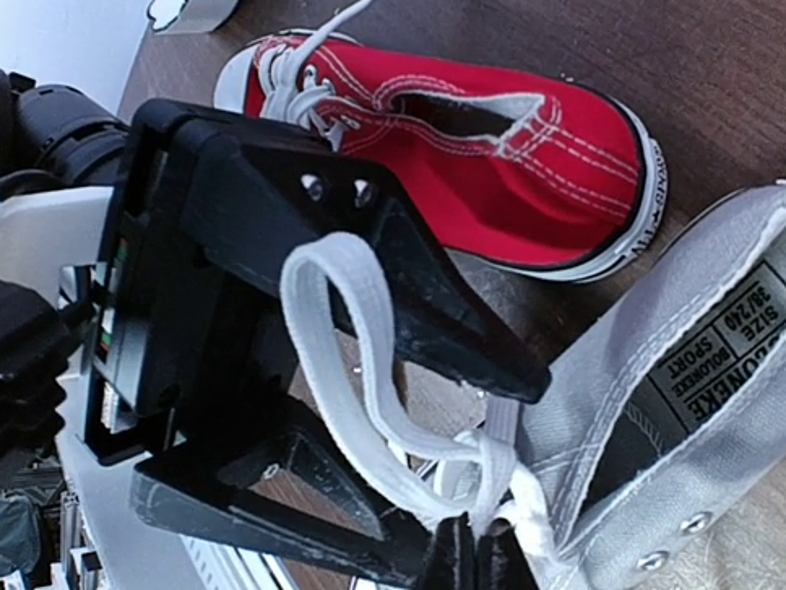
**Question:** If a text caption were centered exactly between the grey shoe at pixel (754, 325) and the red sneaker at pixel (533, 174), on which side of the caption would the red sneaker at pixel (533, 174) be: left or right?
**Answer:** left

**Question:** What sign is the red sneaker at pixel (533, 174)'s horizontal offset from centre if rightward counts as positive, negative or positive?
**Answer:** positive

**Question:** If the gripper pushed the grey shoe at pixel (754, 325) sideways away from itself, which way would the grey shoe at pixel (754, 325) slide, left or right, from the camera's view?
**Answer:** right

